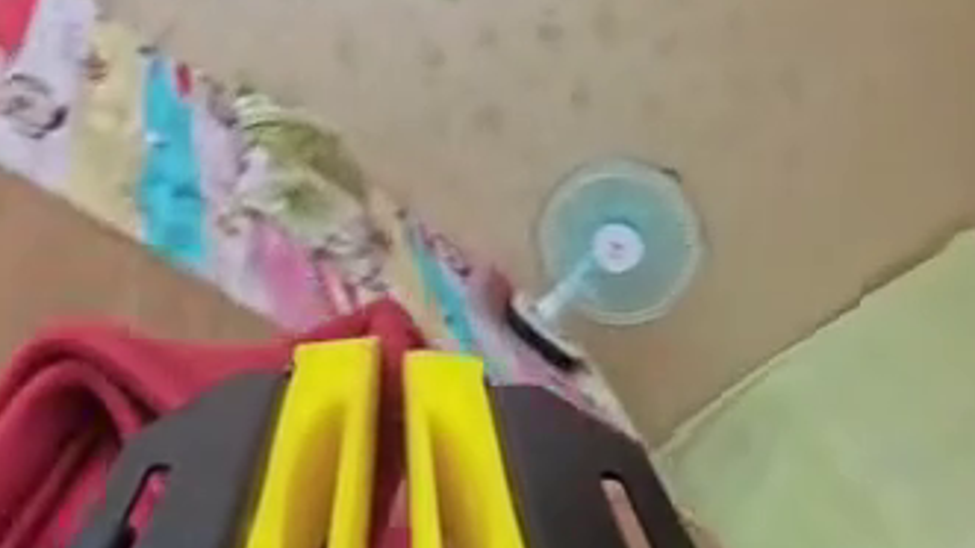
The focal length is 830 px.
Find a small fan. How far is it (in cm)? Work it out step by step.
Position in the image: (620, 246)
Opposite edges: (561, 183), (635, 323)
Size in the image = √((635 - 561)² + (323 - 183)²) = 158 px
Actual size ≈ 34.5 cm
Depth = focal length × actual size / size in the image = 830 × 34.5 / 158 = 181.2 cm
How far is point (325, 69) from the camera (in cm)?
166.7
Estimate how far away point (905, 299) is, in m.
2.311
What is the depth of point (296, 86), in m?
1.671
